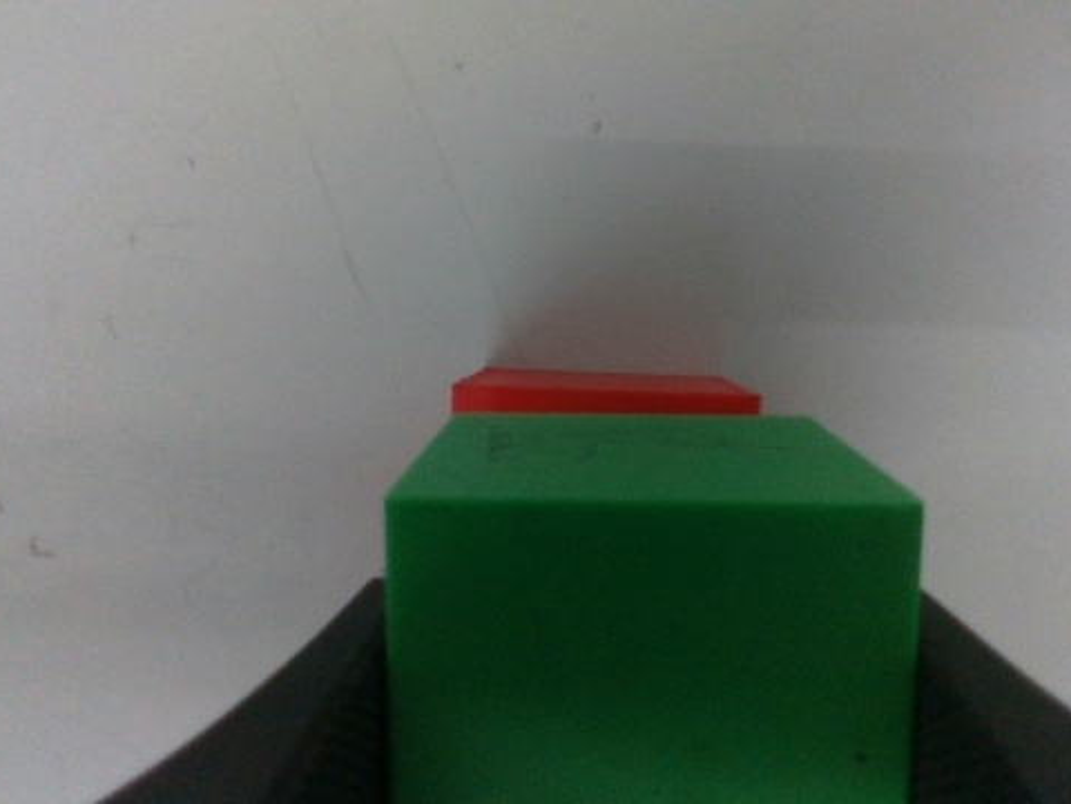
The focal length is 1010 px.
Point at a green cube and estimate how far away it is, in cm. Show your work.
Pixel: (652, 566)
Endpoints: (387, 609), (918, 609)
Size in pixels = 918 - 387 = 531 px
Actual size ≈ 5.2 cm
Depth = focal length * actual size / size in pixels = 1010 * 5.2 / 531 = 9.9 cm
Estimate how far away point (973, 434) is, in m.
0.209
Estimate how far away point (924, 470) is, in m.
0.209
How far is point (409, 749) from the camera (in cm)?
9.9
